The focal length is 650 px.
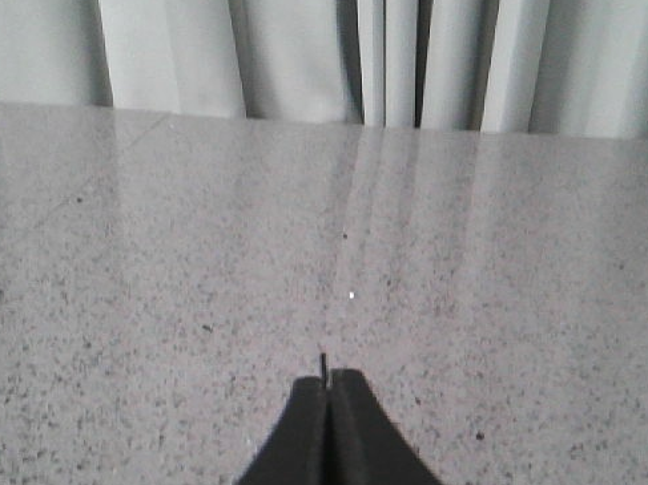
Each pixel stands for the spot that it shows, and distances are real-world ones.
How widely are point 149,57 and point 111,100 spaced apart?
74mm

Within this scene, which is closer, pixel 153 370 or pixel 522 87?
pixel 153 370

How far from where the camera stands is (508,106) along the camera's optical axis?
60.4 cm

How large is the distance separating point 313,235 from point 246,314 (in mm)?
95

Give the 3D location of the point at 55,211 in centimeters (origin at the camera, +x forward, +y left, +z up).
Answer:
(40.5, 16.5, 1.9)

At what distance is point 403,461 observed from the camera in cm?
8.3

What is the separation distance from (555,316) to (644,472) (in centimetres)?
9.9

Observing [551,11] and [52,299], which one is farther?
[551,11]

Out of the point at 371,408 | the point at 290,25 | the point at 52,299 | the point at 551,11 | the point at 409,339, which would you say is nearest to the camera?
the point at 371,408

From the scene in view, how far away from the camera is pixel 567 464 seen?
0.225 m

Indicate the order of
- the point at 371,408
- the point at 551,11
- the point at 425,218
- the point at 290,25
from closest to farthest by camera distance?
the point at 371,408, the point at 425,218, the point at 551,11, the point at 290,25

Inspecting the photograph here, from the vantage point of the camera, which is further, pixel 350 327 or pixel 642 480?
pixel 350 327

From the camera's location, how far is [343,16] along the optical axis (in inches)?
23.91

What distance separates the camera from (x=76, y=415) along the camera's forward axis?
0.240 metres

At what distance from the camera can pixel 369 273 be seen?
13.61 inches

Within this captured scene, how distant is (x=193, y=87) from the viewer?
1.998ft

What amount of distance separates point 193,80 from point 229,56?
0.040 meters

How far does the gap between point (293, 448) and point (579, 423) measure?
19.0 cm

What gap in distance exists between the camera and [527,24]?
573mm

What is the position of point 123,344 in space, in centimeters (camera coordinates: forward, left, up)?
(28.0, 8.6, -4.4)

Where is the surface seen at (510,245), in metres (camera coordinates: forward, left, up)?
(0.384, -0.110, -0.002)

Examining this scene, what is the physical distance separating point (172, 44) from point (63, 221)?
0.848 ft

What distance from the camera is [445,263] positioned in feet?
1.175
